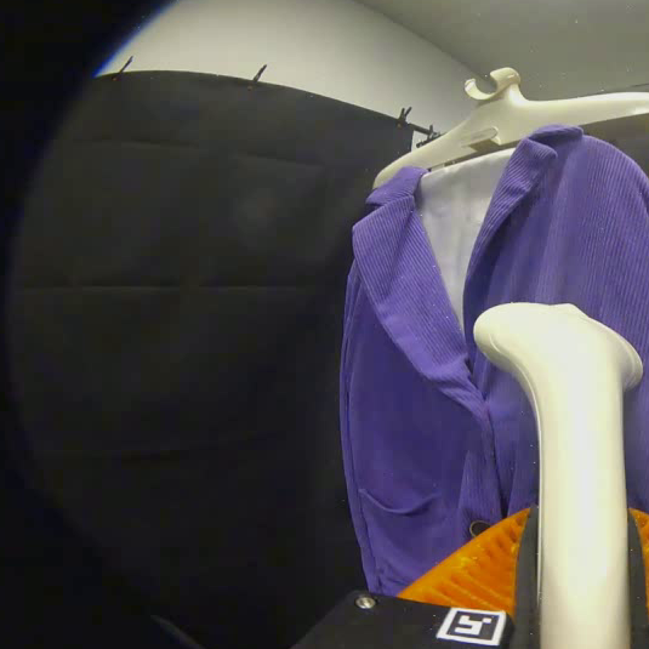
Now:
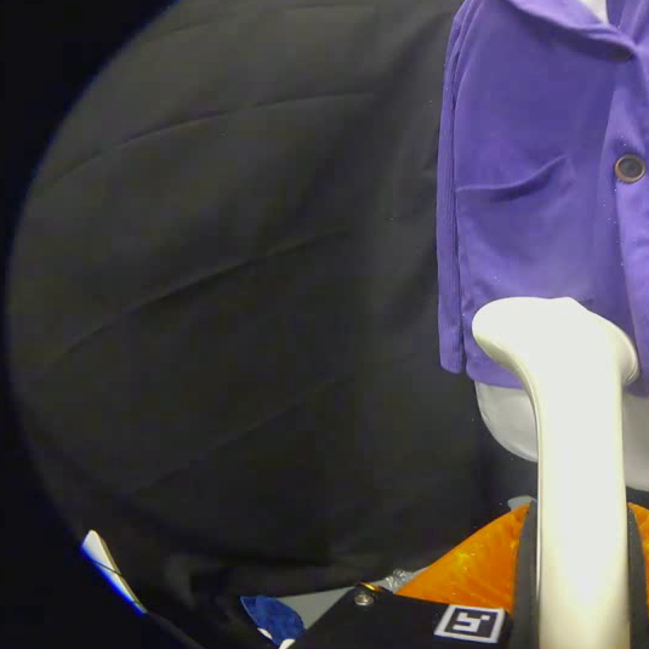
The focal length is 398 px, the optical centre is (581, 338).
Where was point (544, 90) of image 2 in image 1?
[417, 424]
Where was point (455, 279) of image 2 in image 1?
[368, 548]
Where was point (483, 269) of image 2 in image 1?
[386, 554]
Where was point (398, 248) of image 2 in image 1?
[340, 448]
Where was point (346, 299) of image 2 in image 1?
[292, 490]
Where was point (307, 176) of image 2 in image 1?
[256, 372]
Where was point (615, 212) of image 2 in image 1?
hidden
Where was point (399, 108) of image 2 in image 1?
[343, 306]
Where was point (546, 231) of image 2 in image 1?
[428, 547]
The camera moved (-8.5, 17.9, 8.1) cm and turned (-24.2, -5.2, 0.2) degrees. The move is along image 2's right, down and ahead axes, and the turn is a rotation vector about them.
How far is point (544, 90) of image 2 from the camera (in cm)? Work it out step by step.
Match in image 1: (417, 424)
Lens distortion: too large to triangulate
Estimated depth ≈ 26.8 cm
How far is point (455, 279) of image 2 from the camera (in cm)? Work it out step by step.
Match in image 1: (368, 548)
Lens distortion: too large to triangulate
Estimated depth ≈ 37.8 cm
